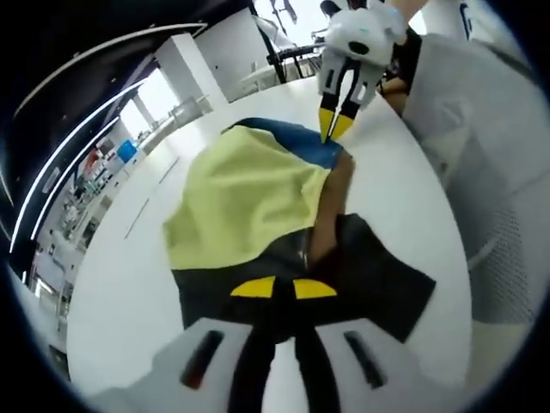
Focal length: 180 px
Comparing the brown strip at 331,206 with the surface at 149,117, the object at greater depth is the surface at 149,117.
